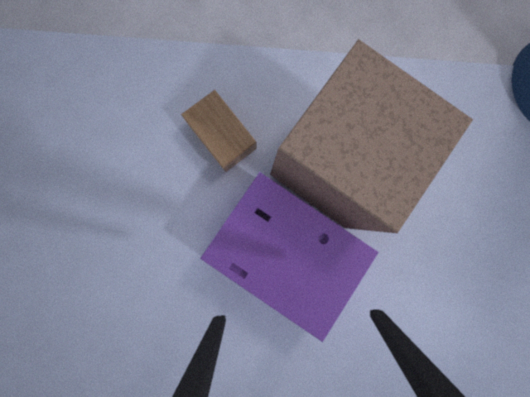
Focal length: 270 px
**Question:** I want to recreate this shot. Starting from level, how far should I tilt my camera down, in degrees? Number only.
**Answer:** 85

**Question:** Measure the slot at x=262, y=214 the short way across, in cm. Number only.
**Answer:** 0.4

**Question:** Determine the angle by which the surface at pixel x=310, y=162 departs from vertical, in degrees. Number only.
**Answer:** 89

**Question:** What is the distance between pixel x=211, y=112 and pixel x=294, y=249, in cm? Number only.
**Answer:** 11.0

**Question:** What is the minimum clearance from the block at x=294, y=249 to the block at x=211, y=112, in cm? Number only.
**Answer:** 2.0

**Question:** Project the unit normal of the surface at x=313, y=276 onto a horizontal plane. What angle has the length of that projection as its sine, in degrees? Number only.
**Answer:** 0

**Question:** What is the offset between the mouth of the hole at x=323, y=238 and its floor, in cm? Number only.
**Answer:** 0.4

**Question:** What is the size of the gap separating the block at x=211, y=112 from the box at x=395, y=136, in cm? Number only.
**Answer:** 2.0

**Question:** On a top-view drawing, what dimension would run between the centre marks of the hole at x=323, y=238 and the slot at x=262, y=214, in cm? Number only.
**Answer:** 4.2

